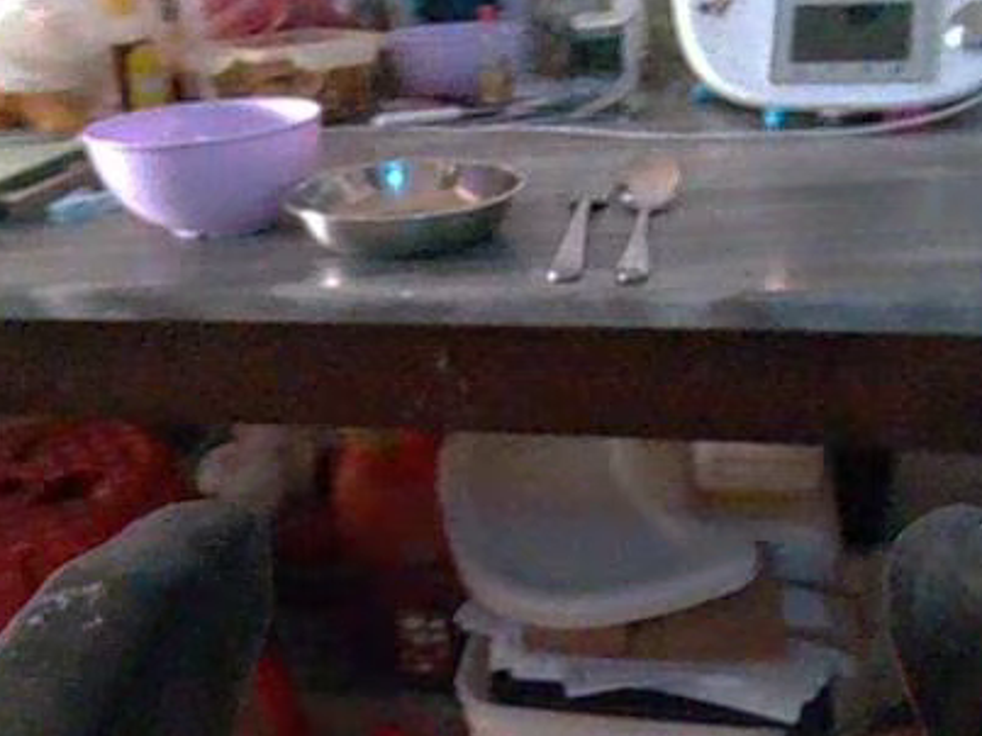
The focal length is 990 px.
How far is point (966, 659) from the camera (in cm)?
8.6
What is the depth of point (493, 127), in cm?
81.5
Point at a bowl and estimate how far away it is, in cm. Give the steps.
Position in the image: (210, 166)
Endpoints: (101, 176), (315, 161)
Span in the image = √((315 − 101)² + (176 − 161)²) = 215 px
True span ≈ 12.2 cm
Distance from the camera = focal length × true span / span in the image = 990 × 12.2 / 215 = 56.2 cm
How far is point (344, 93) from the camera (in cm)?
84.4
